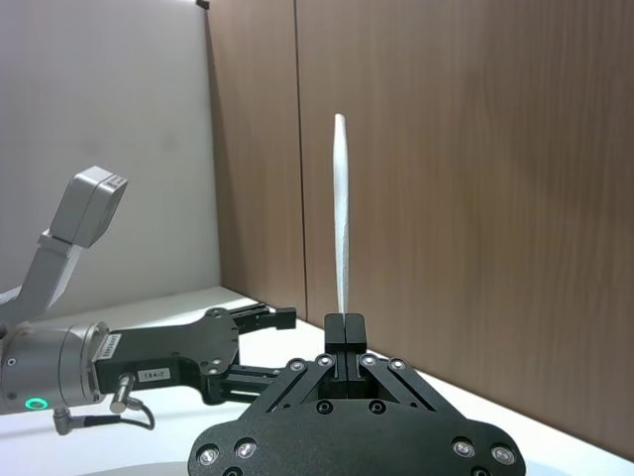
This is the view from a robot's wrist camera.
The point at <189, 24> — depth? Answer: 84.1 centimetres
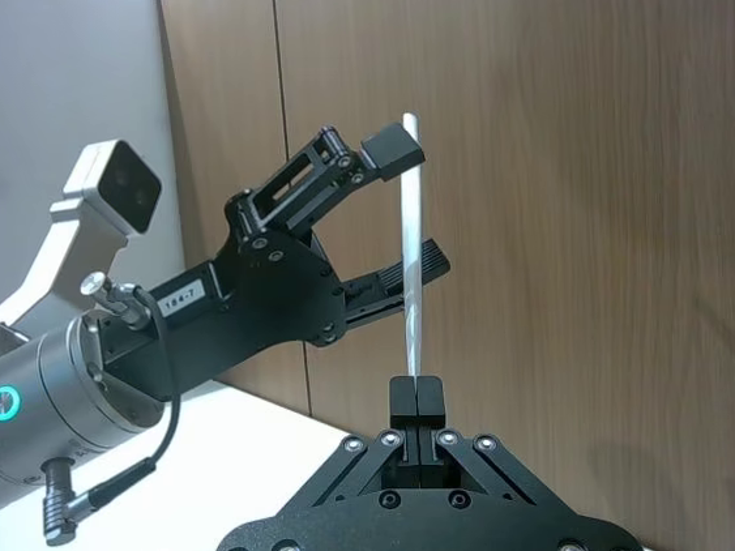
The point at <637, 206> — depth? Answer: 32.8 centimetres
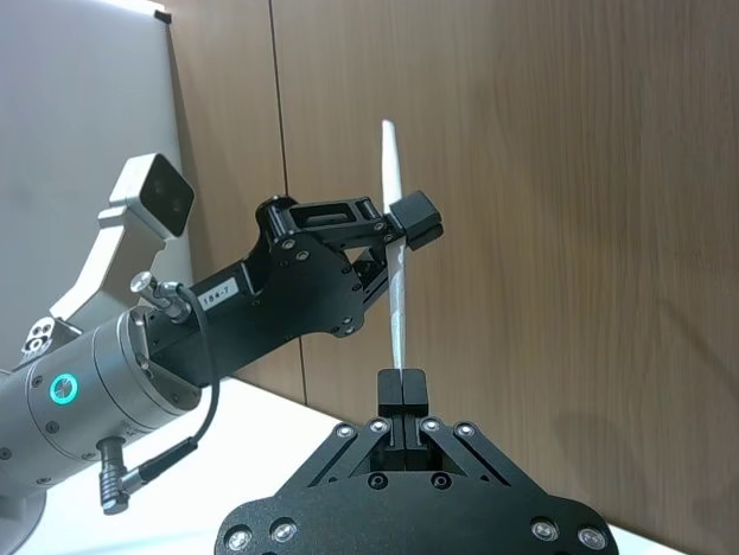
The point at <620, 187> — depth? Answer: 32.2 centimetres
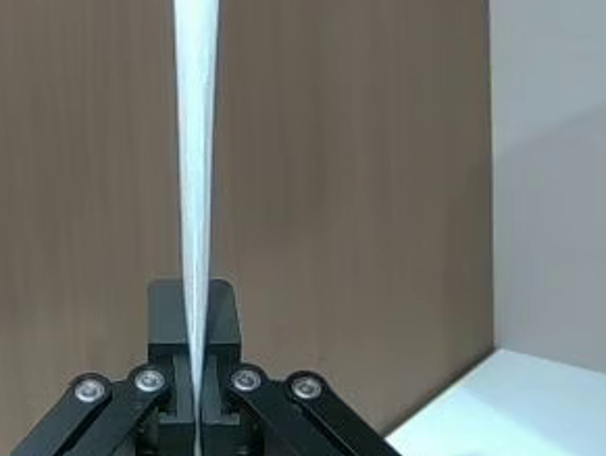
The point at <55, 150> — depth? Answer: 37.8 centimetres
